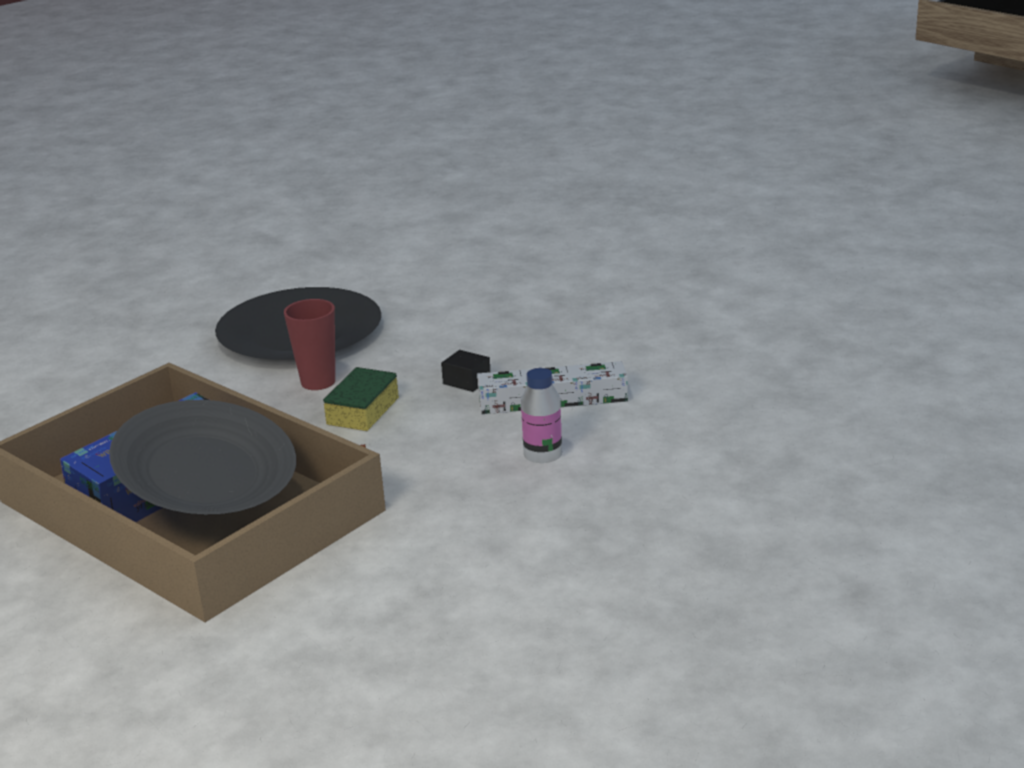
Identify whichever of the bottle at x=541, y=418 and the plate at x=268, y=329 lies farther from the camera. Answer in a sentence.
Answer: I think the plate.
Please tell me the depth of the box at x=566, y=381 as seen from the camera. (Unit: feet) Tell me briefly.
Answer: Roughly 6.1 ft.
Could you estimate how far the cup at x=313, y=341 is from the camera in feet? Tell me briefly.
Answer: Depth: 6.2 ft.
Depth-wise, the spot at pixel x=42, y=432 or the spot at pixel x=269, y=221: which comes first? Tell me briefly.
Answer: Looks like the spot at pixel x=42, y=432.
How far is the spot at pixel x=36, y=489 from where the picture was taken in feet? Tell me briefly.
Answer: Approximately 5.4 ft.
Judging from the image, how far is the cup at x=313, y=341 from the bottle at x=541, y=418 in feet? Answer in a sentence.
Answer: I get 1.2 ft.
